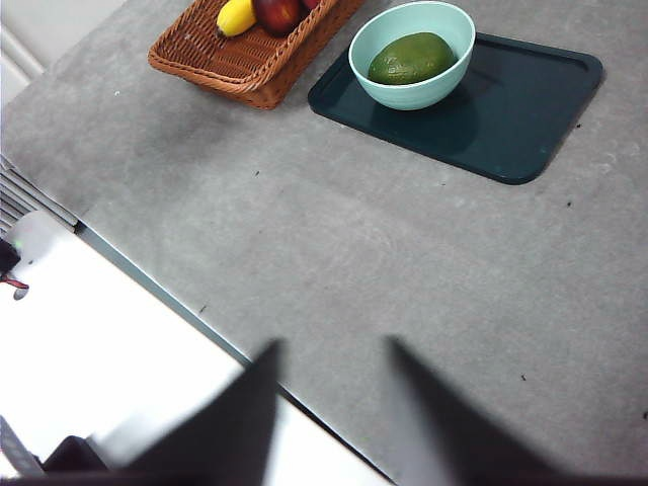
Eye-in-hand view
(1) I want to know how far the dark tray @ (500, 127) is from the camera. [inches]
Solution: 16.8 inches
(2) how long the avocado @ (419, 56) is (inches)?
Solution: 3.1 inches
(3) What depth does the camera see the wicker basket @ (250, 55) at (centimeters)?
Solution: 57.8 centimeters
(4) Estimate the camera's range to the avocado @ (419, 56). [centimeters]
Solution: 43.1 centimeters
